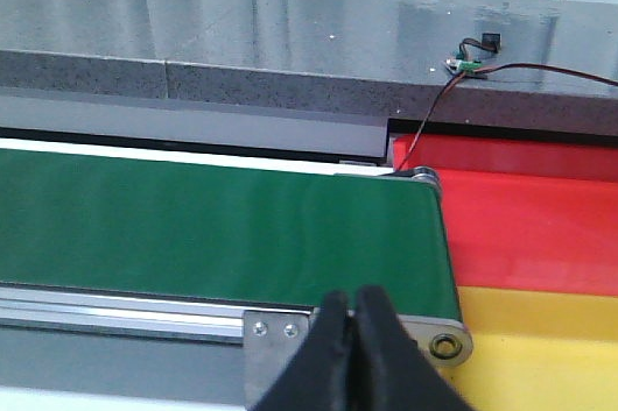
| TCP lateral offset to the red plastic tray at pixel (542,217) | 17 cm right |
| the adjoining yellow plastic tray at pixel (597,382) depth along approach from the jaw tips | 18 cm |
| the adjoining yellow plastic tray at pixel (597,382) left/right from fingers | 14 cm right |
| the red plastic tray at pixel (542,217) ahead of fingertips along the gripper's axis | 38 cm |
